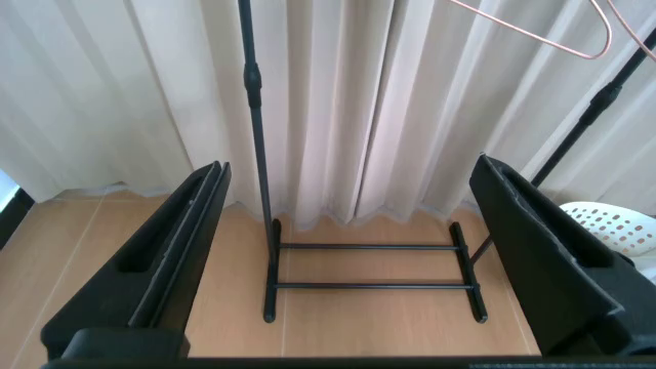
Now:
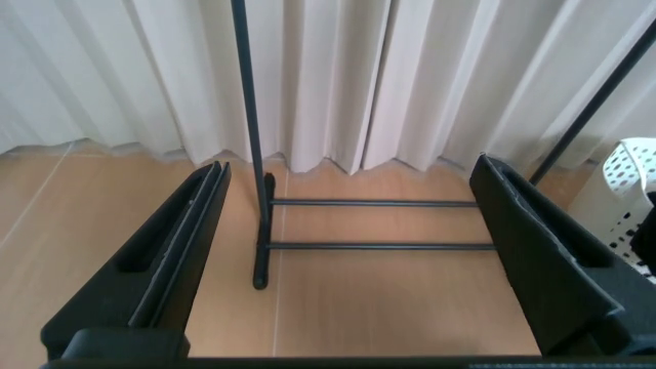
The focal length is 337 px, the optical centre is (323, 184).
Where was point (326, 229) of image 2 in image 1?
[324, 270]
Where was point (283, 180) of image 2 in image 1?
[288, 229]
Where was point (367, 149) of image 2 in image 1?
[360, 202]
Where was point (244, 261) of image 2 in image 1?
[256, 299]
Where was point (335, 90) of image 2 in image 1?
[333, 159]
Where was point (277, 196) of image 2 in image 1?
[283, 241]
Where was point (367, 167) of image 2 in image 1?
[360, 215]
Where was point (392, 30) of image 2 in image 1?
[378, 124]
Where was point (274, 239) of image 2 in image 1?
[280, 279]
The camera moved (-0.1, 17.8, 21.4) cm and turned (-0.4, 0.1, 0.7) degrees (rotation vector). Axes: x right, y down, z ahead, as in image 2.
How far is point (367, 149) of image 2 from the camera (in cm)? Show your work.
Same point in image 1: (360, 202)
Lens distortion: small
Without the rotation = (360, 202) rotated by (0.4, -0.1, -0.7) degrees = (360, 199)
Shift in y = 199 - 149 = 50 px
Pixels from centre = 199 - 184 = 15 px
Depth = (focal length * move down - pixels from centre * move ahead) / shift = (337 * 17.8 - 15 * 21.4) / 50 = (5998.6 - 321) / 50 = 5677.6 / 50 = 113.6 cm
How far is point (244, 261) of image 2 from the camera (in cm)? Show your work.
Same point in image 1: (256, 299)
Lens distortion: small
Without the rotation = (256, 299) rotated by (0.4, -0.1, -0.7) degrees = (257, 297)
Shift in y = 297 - 261 = 36 px
Pixels from centre = 297 - 184 = 113 px
Depth = (focal length * move down - pixels from centre * move ahead) / shift = (337 * 17.8 - 113 * 21.4) / 36 = (5998.6 - 2418.2) / 36 = 3580.4 / 36 = 99.5 cm
